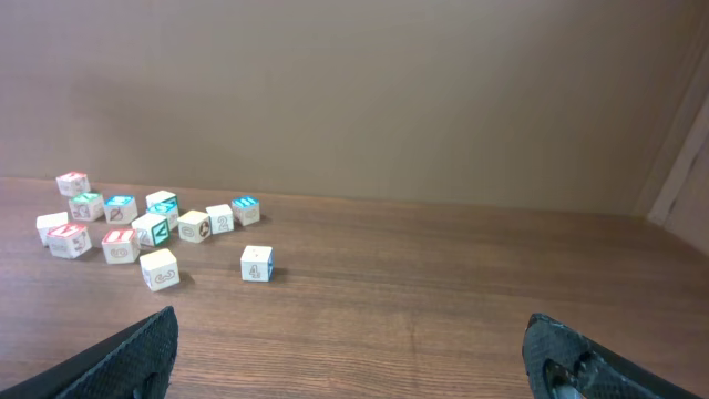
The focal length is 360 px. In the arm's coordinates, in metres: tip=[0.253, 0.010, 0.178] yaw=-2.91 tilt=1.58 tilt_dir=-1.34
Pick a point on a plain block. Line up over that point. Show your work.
Plain block: pixel (122, 247)
Going straight down, the gripper lands: below the picture
Error right in the picture ≈ -0.258 m
Error up in the picture ≈ 0.281 m
Picture right, in the arm's axes = (cos(yaw), sin(yaw)) = (cos(-2.91), sin(-2.91)) = (-0.973, -0.230)
Picture up, in the arm's axes = (-sin(yaw), cos(yaw)) = (0.230, -0.973)
Move = error right · picture right + error up · picture up = -0.258 · (-0.973, -0.230) + 0.281 · (0.230, -0.973) = (0.316, -0.214) m
Goal = tip + move = (0.253, 0.010) + (0.316, -0.214) = (0.569, -0.204) m
Distance to move = √(0.316² + (-0.214)²) = 0.382 m
Lined up before the move (within 0.02 m)? 0.382 ≥ 0.02, so no
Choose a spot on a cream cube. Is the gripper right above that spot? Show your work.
Cream cube: pixel (158, 262)
Going straight down, the gripper lands: below the picture
Error right in the picture ≈ -0.198 m
Error up in the picture ≈ 0.247 m
Picture right, in the arm's axes = (cos(yaw), sin(yaw)) = (cos(-2.91), sin(-2.91)) = (-0.973, -0.230)
Picture up, in the arm's axes = (-sin(yaw), cos(yaw)) = (0.230, -0.973)
Move = error right · picture right + error up · picture up = -0.198 · (-0.973, -0.230) + 0.247 · (0.230, -0.973) = (0.249, -0.195) m
Goal = tip + move = (0.253, 0.010) + (0.249, -0.195) = (0.502, -0.185) m
Distance to move = √(0.249² + (-0.195)²) = 0.316 m
Lined up (within 0.02 m)? 0.316 ≥ 0.02, so no
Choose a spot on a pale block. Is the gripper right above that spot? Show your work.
Pale block: pixel (219, 212)
Going straight down, the gripper lands: below the picture
Error right in the picture ≈ -0.175 m
Error up in the picture ≈ 0.371 m
Picture right, in the arm's axes = (cos(yaw), sin(yaw)) = (cos(-2.91), sin(-2.91)) = (-0.973, -0.230)
Picture up, in the arm's axes = (-sin(yaw), cos(yaw)) = (0.230, -0.973)
Move = error right · picture right + error up · picture up = -0.175 · (-0.973, -0.230) + 0.371 · (0.230, -0.973) = (0.256, -0.321) m
Goal = tip + move = (0.253, 0.010) + (0.256, -0.321) = (0.509, -0.311) m
Distance to move = √(0.256² + (-0.321)²) = 0.411 m
Lined up (within 0.02 m)? 0.411 ≥ 0.02, so no
